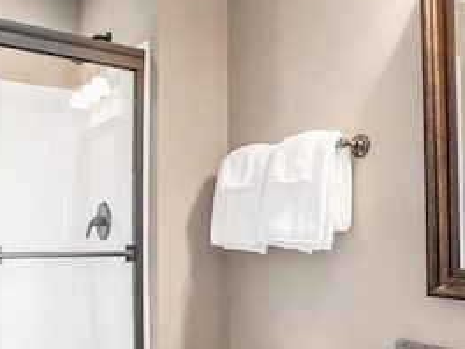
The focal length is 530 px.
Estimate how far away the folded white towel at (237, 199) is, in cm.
187.4
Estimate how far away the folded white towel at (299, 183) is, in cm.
160.8
